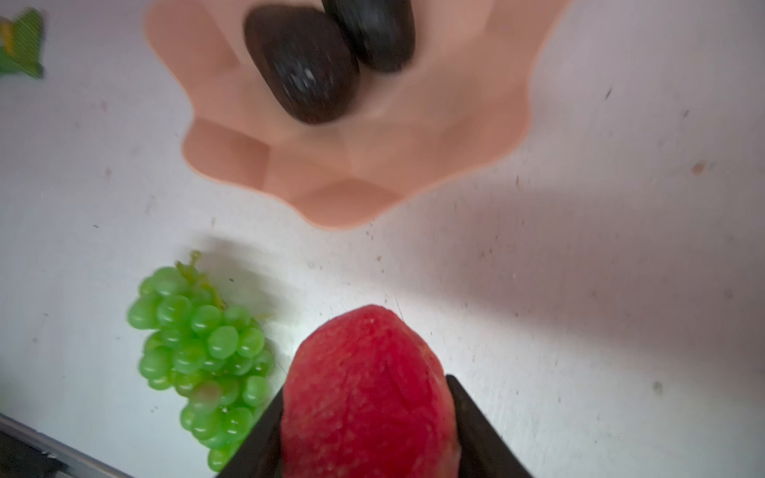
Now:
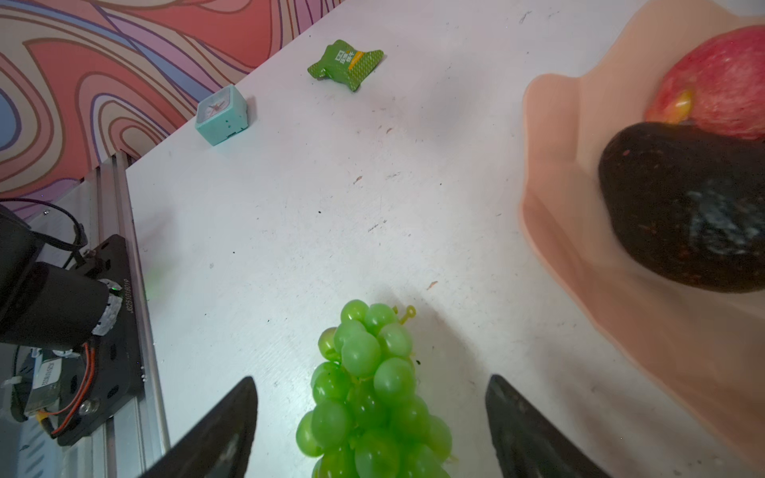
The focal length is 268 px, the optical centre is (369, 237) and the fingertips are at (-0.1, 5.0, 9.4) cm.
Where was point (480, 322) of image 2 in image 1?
[253, 226]
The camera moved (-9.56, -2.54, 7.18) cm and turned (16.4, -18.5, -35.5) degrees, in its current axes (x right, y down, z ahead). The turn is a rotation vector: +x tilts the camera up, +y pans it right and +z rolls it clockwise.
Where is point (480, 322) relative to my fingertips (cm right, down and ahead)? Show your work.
In image 1: (253, 226)
Lens distortion: small
With the camera's turn undone = (253, 226) rotated by (-16.4, 18.5, 35.5) degrees = (345, 262)
Disparity in x = 345 - 480 = -135 px
Pixels from centre = 345 - 369 = -24 px
Depth = (focal length · move right - pixels from centre · move ahead) / disparity = (268 · (-9.56) - (-24) · 7.18) / (-135) = (-2562.08 - (-172.32)) / (-135) = -2389.76 / (-135) = 17.7 cm
Right of the camera ≈ 7.3 cm
Down from the camera ≈ 5.3 cm
From the fingertips = (right, down, depth) - fingertips = (7.3, 5.3, 17.7) - (-0.1, 5.0, 9.4) = (7.4, 0.3, 8.3) cm
Between the fingers? no
